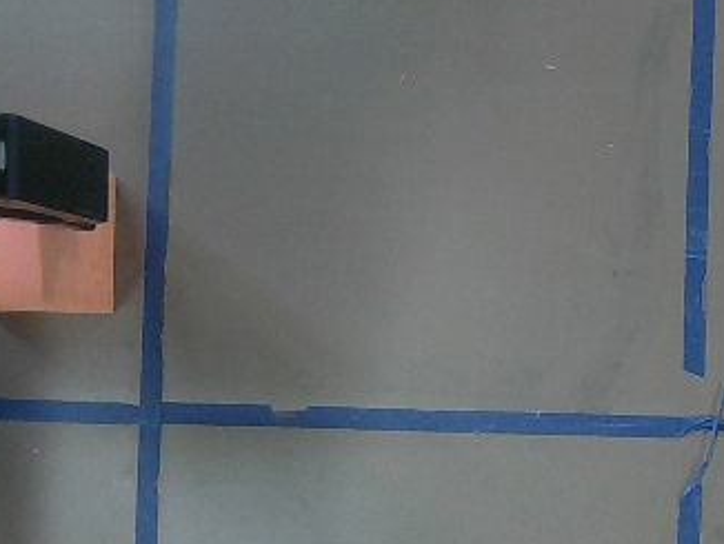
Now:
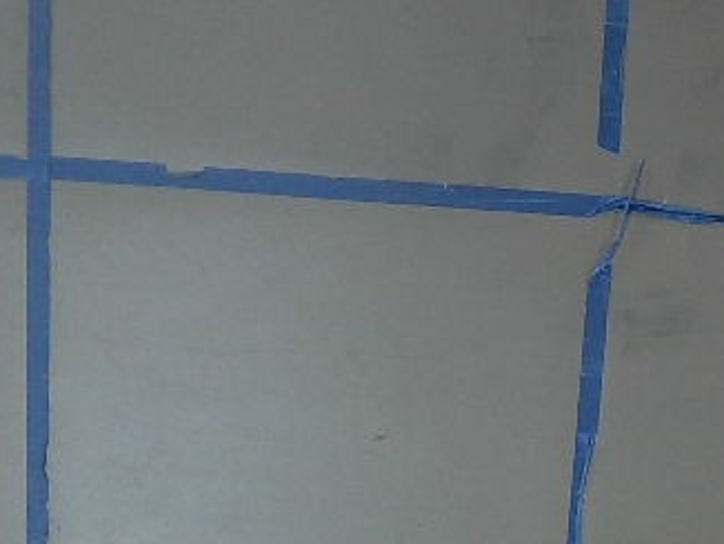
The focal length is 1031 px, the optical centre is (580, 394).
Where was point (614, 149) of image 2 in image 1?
[699, 373]
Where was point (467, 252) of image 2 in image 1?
[560, 477]
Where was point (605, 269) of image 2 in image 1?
[695, 488]
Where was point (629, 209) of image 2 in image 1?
[717, 429]
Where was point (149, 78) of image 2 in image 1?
[256, 326]
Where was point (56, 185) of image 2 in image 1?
[167, 429]
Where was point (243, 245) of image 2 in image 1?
[343, 479]
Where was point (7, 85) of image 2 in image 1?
[123, 338]
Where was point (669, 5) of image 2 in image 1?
out of view
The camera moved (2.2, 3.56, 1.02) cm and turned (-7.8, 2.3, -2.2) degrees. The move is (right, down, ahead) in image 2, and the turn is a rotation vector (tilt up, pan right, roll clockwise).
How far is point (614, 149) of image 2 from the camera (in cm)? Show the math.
Same point in image 1: (699, 373)
Lens distortion: small
Corrected for the turn = (699, 373) rotated by (7.8, -2.3, 2.2) degrees = (662, 236)
Parallax in y = 236 - 149 = 87 px
Pixels from centre = 236 - 394 = -158 px
Depth = (focal length * move down - pixels from centre * move ahead) / parallax = (1031 * 3.56 - (-158) * 1.02) / 87 = (3670.36 - (-161.16)) / 87 = 3831.52 / 87 = 44.0 cm
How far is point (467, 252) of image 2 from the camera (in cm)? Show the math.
Same point in image 1: (560, 477)
Lens distortion: small
Corrected for the turn = (560, 477) rotated by (7.8, -2.3, 2.2) degrees = (518, 335)
Parallax in y = 335 - 252 = 83 px
Pixels from centre = 335 - 394 = -59 px
Depth = (focal length * move down - pixels from centre * move ahead) / parallax = (1031 * 3.56 - (-59) * 1.02) / 83 = (3670.36 - (-60.18)) / 83 = 3730.54 / 83 = 44.9 cm
